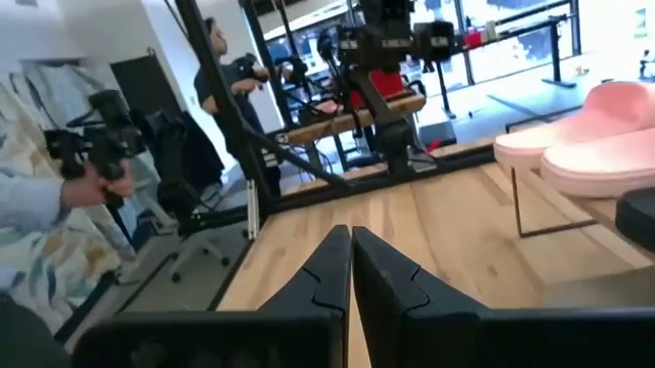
Compared to pixel (x=60, y=49), how much farther from the lens is pixel (x=551, y=19)? About 0.68 m.
Pixel (x=580, y=302) is how far from the camera? About 0.38 m.
I'd like the distance from the camera to pixel (x=171, y=92). About 2.66 m.
Under 6 m from the camera, pixel (x=163, y=249)? (yes/no) Yes.
Camera distance of pixel (x=31, y=49)? About 2.28 m.
Depth estimate for pixel (x=61, y=39), please. About 2.54 m.
If you measured straight from pixel (x=580, y=302) to pixel (x=61, y=39) with a ruler, what would you get? About 3.41 m.
